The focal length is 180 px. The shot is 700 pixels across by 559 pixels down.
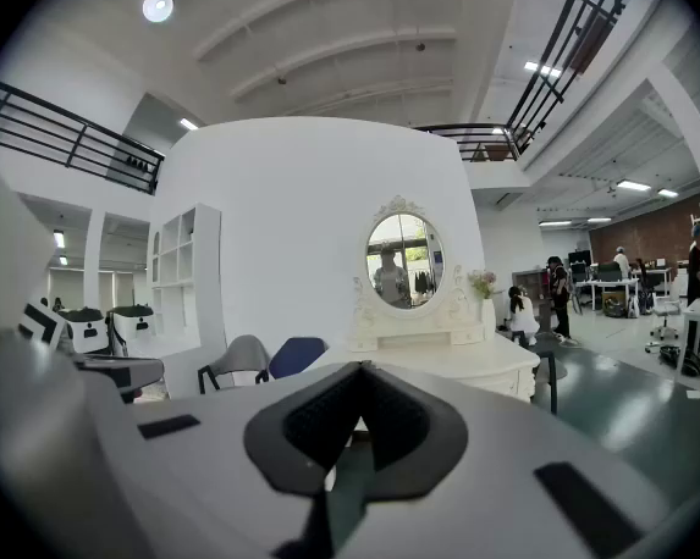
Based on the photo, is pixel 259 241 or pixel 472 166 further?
pixel 472 166

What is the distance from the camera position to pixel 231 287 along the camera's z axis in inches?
55.12

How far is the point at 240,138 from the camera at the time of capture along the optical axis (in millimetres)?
1475

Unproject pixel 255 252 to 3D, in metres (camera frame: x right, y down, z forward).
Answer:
(-0.723, -0.207, 1.335)

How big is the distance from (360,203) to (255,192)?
35.85 inches

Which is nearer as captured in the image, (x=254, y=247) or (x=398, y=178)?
(x=398, y=178)

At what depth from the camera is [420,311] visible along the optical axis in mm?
993

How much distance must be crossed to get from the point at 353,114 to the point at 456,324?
480.7 cm

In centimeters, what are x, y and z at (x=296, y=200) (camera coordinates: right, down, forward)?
(-39.4, -56.8, 125.6)

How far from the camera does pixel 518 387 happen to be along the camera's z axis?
498 millimetres

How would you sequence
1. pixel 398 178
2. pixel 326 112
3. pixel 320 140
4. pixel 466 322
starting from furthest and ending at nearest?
pixel 326 112 > pixel 320 140 > pixel 398 178 > pixel 466 322

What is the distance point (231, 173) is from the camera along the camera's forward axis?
1.460 meters

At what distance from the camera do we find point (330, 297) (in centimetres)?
117.5

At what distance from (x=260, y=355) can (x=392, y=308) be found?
0.995 meters

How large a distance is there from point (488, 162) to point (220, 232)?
3936mm

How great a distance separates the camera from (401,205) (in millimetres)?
1006

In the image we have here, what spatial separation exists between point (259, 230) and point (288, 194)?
0.353 meters

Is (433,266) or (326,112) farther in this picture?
(326,112)

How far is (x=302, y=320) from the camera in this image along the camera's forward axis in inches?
48.18

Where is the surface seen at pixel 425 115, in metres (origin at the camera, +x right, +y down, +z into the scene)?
(1.627, -3.634, 3.049)

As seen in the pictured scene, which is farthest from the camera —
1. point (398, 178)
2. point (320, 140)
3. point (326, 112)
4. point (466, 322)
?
point (326, 112)

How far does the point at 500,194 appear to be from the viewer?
263.6 cm

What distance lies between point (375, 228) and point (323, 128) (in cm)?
99.0
